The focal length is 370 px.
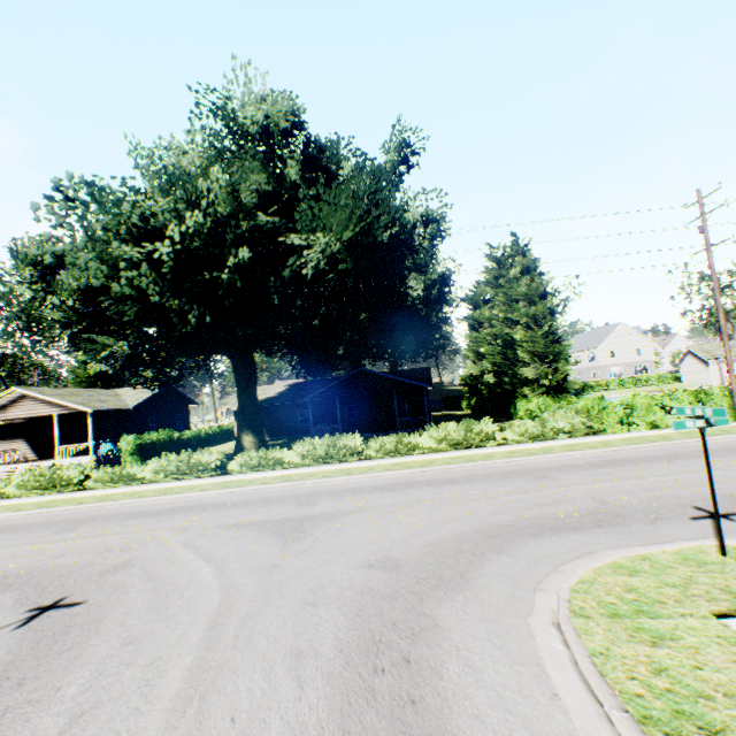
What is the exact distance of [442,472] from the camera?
14914 mm

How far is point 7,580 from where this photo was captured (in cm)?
852

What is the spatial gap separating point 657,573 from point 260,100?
28.1 m

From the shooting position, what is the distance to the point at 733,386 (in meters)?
18.0

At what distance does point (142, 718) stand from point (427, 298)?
45880 mm

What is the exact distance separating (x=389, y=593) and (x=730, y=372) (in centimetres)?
2143

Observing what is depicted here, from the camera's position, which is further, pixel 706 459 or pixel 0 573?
pixel 0 573

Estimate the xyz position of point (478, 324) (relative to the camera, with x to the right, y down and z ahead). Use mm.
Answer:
(13928, -5413, 46188)

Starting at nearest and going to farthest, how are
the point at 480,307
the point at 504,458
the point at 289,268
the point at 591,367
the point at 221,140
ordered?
the point at 504,458, the point at 289,268, the point at 221,140, the point at 480,307, the point at 591,367

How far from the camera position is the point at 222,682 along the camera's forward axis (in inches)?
181

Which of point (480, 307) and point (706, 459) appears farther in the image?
point (480, 307)

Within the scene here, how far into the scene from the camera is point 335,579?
22.7 ft

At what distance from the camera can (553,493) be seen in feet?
34.7

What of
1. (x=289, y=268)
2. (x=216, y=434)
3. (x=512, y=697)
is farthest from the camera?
(x=216, y=434)

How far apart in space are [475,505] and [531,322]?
24600 millimetres

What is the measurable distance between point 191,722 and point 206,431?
3630cm

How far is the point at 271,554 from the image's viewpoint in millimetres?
8359

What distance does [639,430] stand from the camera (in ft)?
62.1

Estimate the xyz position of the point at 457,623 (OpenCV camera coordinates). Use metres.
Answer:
(1.26, 3.63, 5.22)

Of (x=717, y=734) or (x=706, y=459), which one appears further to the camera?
(x=706, y=459)

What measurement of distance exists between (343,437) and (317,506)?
24.2 ft

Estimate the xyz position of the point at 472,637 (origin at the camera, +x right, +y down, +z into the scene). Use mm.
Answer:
(1388, 3595, 4906)

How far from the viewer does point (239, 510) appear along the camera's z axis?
1242cm
